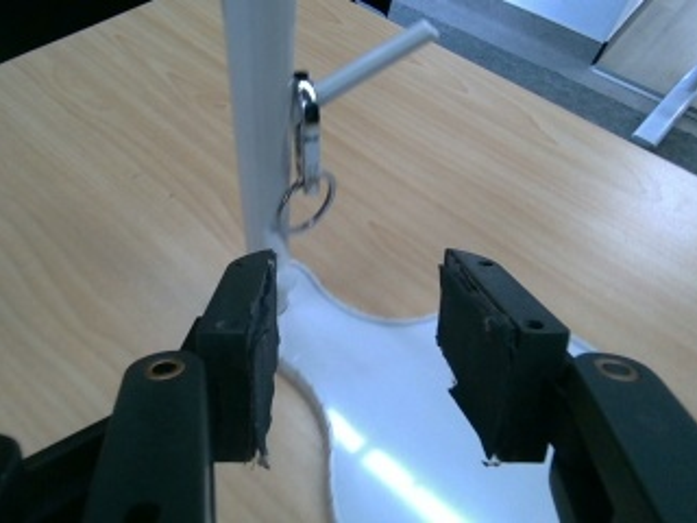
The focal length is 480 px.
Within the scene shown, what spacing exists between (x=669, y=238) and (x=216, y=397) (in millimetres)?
352

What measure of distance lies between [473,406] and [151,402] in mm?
56

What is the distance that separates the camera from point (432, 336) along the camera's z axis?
257 mm

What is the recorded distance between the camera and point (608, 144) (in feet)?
1.25

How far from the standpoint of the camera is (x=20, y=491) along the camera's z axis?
5.4 centimetres

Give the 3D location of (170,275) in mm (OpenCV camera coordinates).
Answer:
(-105, 8, 273)

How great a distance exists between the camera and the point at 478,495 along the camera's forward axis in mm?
216

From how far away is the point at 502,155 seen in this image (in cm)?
36.1

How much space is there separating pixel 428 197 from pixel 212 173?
0.15m

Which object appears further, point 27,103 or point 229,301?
point 27,103

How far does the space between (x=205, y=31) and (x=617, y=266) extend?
38.1cm

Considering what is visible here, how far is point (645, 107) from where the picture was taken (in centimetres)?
145.6

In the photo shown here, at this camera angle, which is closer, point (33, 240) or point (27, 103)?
point (33, 240)

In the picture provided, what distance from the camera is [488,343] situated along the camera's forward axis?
3.21 inches

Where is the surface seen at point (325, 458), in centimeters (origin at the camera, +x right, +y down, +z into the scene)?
(-1.1, 9.4, 22.6)

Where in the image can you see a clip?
[306, 164]

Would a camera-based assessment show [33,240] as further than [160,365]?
Yes

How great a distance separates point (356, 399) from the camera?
0.766 ft
